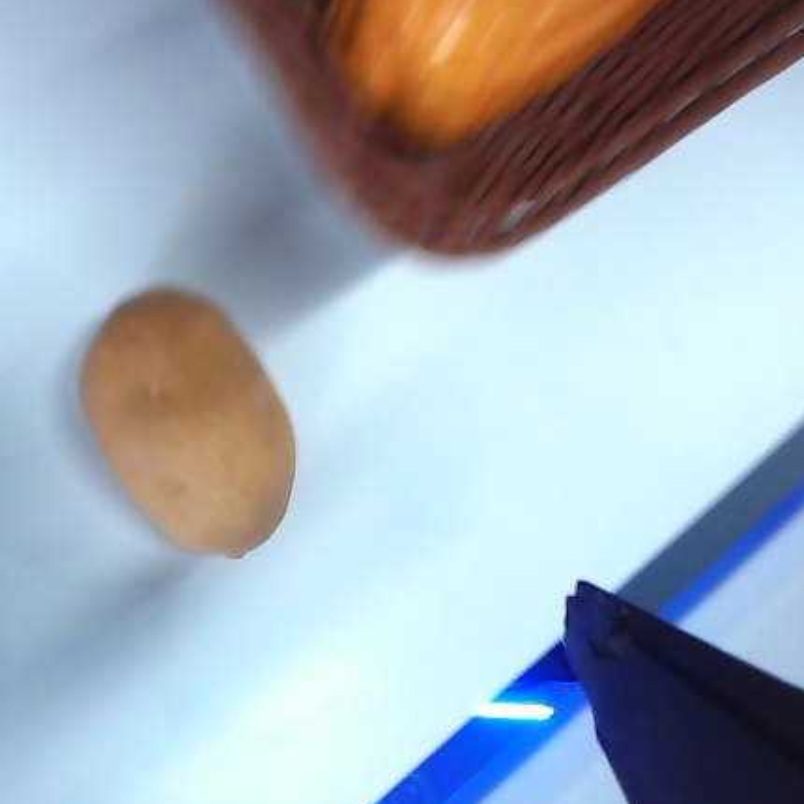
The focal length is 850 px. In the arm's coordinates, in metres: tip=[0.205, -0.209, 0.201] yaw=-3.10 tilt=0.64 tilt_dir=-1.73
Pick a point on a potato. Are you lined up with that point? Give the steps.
Potato: pixel (187, 421)
Where the gripper would land if lowered straight down: (215, 647)
Gap right in the picture ≈ -0.012 m
Gap up in the picture ≈ 0.064 m
Picture right, in the arm's axes = (cos(yaw), sin(yaw)) = (cos(-3.10), sin(-3.10)) = (-0.999, -0.042)
Picture up, in the arm's axes = (-sin(yaw), cos(yaw)) = (0.042, -0.999)
Move = gap right · picture right + gap up · picture up = -0.012 · (-0.999, -0.042) + 0.064 · (0.042, -0.999) = (0.015, -0.063) m
New position = tip + move = (0.205, -0.209) + (0.015, -0.063) = (0.220, -0.272) m
Distance to move = √(0.015² + (-0.063)²) = 0.065 m
Lined up (within 0.02 m)? 0.065 ≥ 0.02, so no
